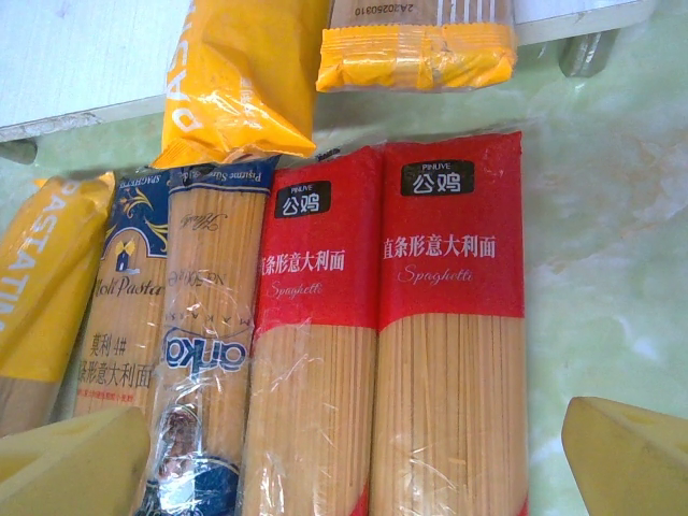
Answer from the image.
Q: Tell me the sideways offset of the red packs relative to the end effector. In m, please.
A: Left 0.017 m.
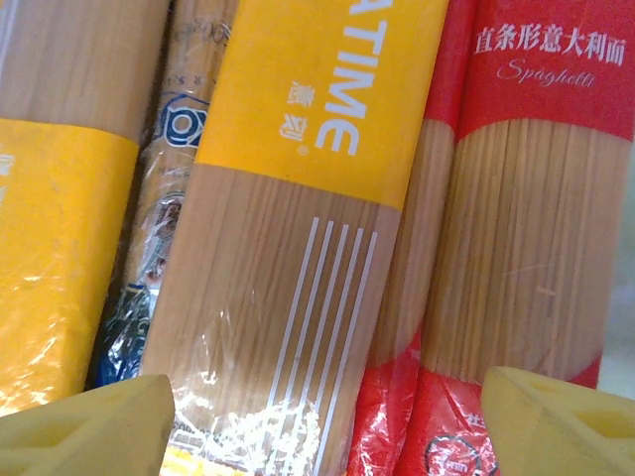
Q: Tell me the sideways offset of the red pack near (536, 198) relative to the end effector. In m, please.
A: Right 0.086 m.
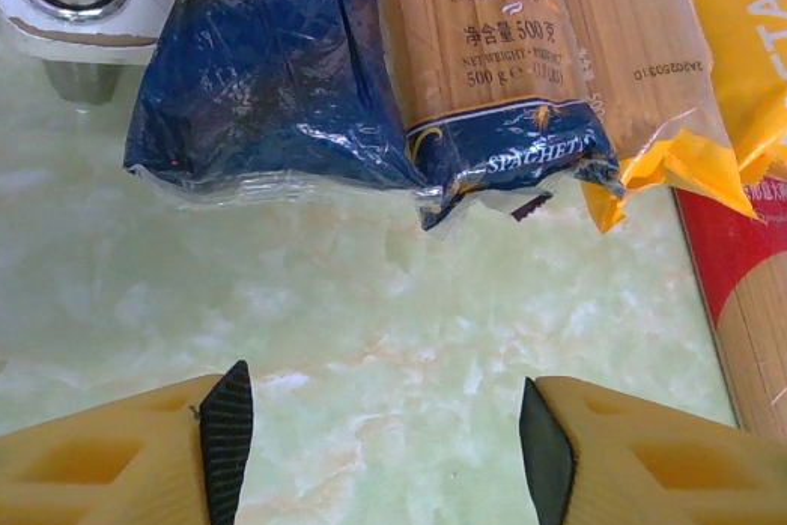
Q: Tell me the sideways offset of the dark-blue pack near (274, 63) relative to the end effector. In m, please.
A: Left 0.030 m.
